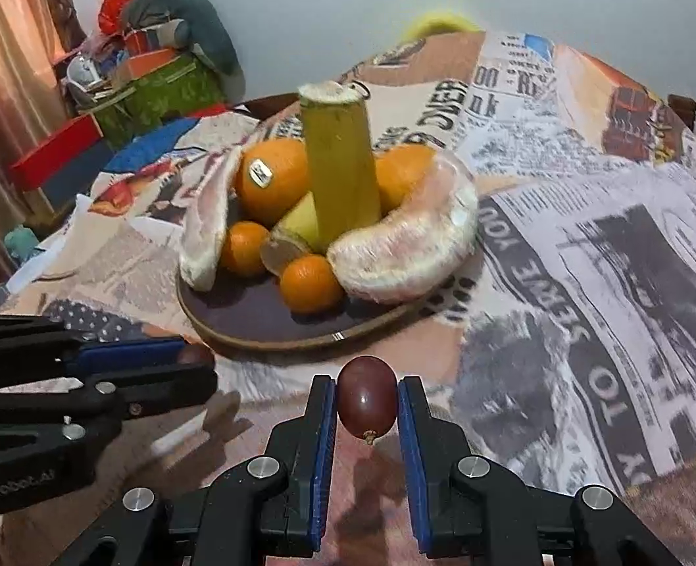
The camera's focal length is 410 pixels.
Seen from the camera, which is farther off, the round dark plate located at (256, 316) or the spot at pixel (401, 30)? Answer in JSON. -> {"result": "spot at pixel (401, 30)"}
Not the pixel distance, the real one: how far is the round dark plate located at (256, 316) from the newspaper-print cloth located at (637, 264), in meters? Answer in JSON. -> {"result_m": 0.237}
How far are the spot at pixel (54, 218) and the spot at pixel (634, 441) from each other, in meters? Answer in JSON. -> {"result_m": 1.240}
how far is it the spot at pixel (208, 86) to the spot at pixel (401, 30)
[meters] Answer in JSON. -> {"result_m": 0.864}
